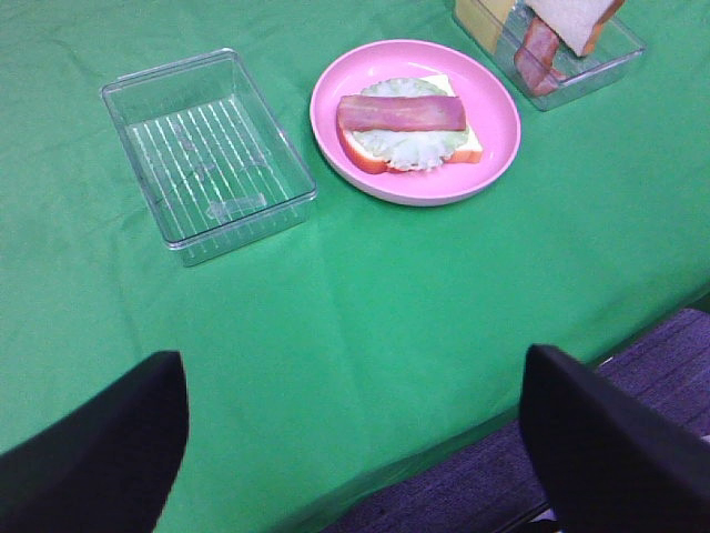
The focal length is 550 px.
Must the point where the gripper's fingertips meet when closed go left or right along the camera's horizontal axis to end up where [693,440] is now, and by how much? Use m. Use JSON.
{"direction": "right", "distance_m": 0.050}

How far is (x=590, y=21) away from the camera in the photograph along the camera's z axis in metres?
0.620

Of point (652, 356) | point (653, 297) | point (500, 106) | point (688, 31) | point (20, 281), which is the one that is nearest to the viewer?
point (20, 281)

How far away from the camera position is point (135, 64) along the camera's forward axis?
1.919ft

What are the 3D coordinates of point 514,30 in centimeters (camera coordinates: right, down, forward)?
(19.3, -25.2, 65.9)

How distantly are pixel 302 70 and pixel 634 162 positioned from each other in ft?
1.201

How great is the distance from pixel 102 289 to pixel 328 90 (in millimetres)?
289

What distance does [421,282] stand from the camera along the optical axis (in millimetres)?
483

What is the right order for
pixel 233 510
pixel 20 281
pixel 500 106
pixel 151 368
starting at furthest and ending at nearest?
1. pixel 500 106
2. pixel 20 281
3. pixel 233 510
4. pixel 151 368

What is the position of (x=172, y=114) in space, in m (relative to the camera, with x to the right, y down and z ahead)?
(-0.182, -0.128, 0.555)

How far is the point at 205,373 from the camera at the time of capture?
42.6 cm

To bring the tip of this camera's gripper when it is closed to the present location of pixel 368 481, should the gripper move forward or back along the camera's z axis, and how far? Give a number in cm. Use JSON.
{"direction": "forward", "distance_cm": 28.6}

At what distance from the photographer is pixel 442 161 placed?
529mm

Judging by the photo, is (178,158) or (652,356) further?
(652,356)

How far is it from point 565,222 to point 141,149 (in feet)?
1.360

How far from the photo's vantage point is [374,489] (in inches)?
16.44

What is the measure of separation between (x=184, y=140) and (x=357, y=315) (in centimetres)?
24.7

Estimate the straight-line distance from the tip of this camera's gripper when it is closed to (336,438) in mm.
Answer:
312

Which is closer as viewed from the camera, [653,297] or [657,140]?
[653,297]

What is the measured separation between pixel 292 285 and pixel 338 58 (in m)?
0.248

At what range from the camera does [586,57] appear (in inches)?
25.80

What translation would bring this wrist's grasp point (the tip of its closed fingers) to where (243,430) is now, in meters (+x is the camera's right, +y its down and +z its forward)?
(-0.081, 0.108, 0.287)

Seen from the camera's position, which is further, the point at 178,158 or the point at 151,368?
the point at 178,158

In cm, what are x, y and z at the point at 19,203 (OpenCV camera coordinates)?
(-29.4, -3.4, 48.8)

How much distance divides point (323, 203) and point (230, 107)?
0.496ft

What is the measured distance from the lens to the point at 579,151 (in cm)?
58.0

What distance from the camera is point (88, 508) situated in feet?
0.256
